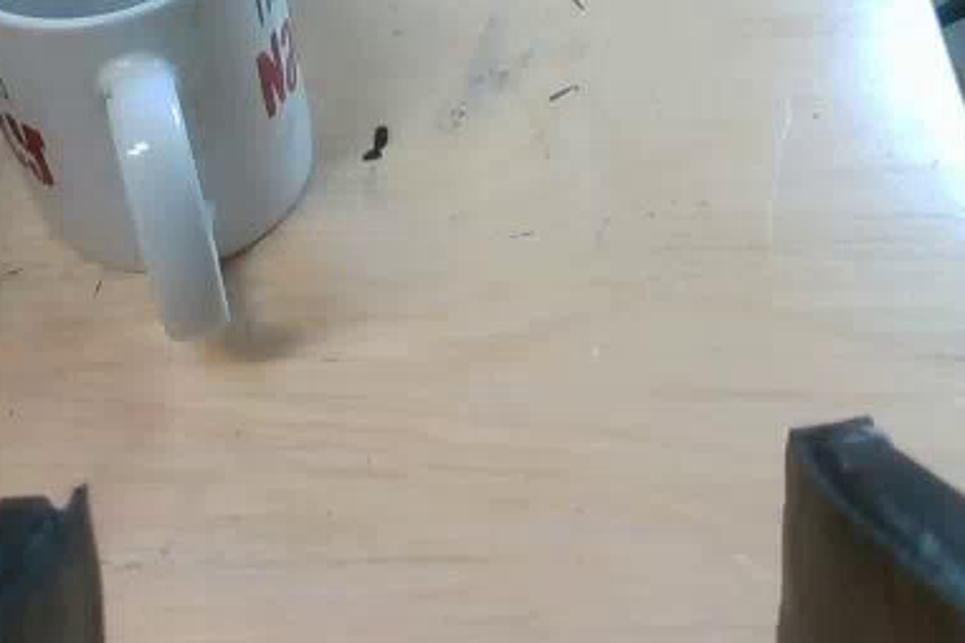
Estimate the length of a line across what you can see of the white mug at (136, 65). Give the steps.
Actual span ≈ 7.6 cm
Edge pixels: (1, 125), (284, 1)
Apparent span = √((284 − 1)² + (125 − 1)²) = 309 px
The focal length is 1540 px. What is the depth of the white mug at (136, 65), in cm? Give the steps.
Depth = focal length × actual span ÷ apparent span = 1540 × 7.6 ÷ 309 = 37.9 cm
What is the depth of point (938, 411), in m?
0.38
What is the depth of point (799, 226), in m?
0.41
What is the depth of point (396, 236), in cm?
42.2
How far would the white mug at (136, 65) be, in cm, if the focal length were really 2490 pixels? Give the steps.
Depth = focal length × actual span ÷ apparent span = 2490 × 7.6 ÷ 309 = 61.2 cm
